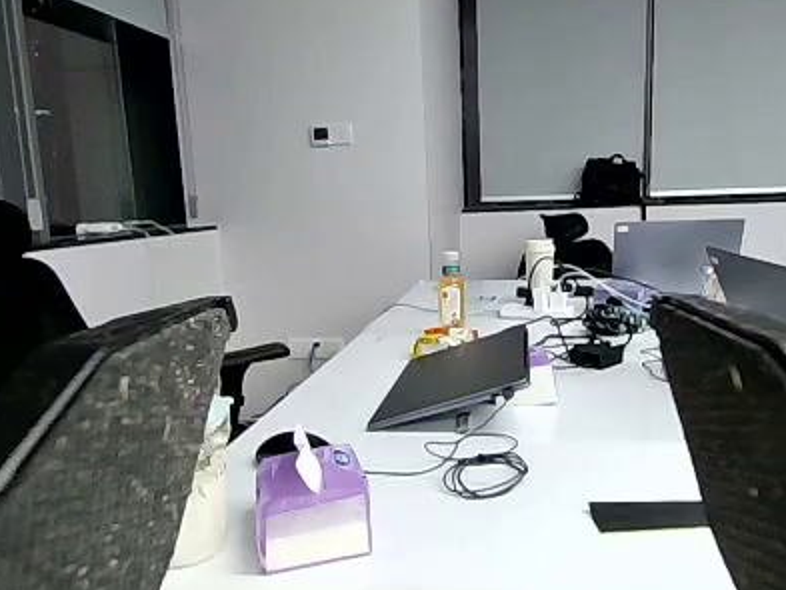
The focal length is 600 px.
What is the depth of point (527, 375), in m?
0.840
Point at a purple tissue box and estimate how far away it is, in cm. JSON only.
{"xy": [307, 527], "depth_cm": 53.6}
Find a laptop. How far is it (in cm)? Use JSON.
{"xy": [661, 257], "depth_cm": 154.4}
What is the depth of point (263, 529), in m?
0.532
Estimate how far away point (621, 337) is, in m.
1.245
